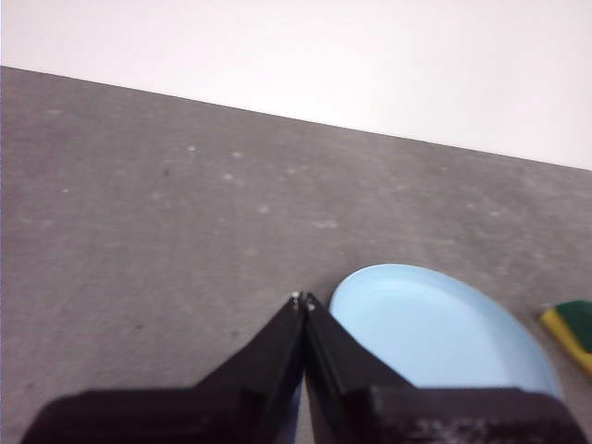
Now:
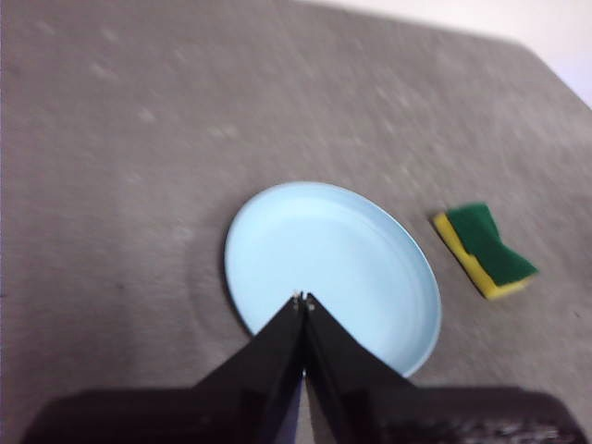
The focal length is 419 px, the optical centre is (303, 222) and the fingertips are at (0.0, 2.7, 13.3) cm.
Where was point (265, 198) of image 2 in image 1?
[365, 272]
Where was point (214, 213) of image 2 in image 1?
[317, 285]
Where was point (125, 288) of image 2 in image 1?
[239, 335]
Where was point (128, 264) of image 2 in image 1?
[243, 316]
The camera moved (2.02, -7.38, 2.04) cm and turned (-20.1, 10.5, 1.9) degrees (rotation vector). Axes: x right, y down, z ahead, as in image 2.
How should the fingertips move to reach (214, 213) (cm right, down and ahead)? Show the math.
Match in image 1: (317, 285)
Lens distortion: small
Without the rotation = (317, 285) rotated by (20.1, -10.5, -1.9) degrees = (238, 137)
Shift in y = 137 - 213 = -76 px
Pixels from centre = 137 - 222 = -85 px
Depth = (focal length · move down - pixels from centre · move ahead) / shift = (419 · (-7.38) - (-85) · 2.04) / (-76) = (-3092.22 - (-173.4)) / (-76) = -2918.82 / (-76) = 38.4 cm
Right of the camera = (x - centre x) · depth / focal length = (214 - 303) · 38.4 / 419 = -8.2 cm
Down from the camera = (y - centre y) · depth / focal length = (213 - 222) · 38.4 / 419 = -0.8 cm
Offset = (right, down, depth) - fingertips = (-8.2, -0.8, 38.4) - (0.0, 2.7, 13.3) = (-8.2, -3.5, 25.1) cm
Between the fingers? no
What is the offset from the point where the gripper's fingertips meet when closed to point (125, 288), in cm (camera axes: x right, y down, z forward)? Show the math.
Match in image 1: (239, 335)
Lens distortion: small
Without the rotation = (239, 335) rotated by (20.1, -10.5, -1.9) degrees = (161, 190)
Shift in y = 190 - 288 = -98 px
Pixels from centre = 190 - 222 = -32 px
Depth = (focal length · move down - pixels from centre · move ahead) / shift = (419 · (-7.38) - (-32) · 2.04) / (-98) = (-3092.22 - (-65.28)) / (-98) = -3026.94 / (-98) = 30.9 cm
Right of the camera = (x - centre x) · depth / focal length = (125 - 303) · 30.9 / 419 = -13.1 cm
Down from the camera = (y - centre y) · depth / focal length = (288 - 222) · 30.9 / 419 = 4.9 cm
Offset = (right, down, depth) - fingertips = (-13.1, 4.9, 30.9) - (0.0, 2.7, 13.3) = (-13.1, 2.2, 17.6) cm
Between the fingers? no
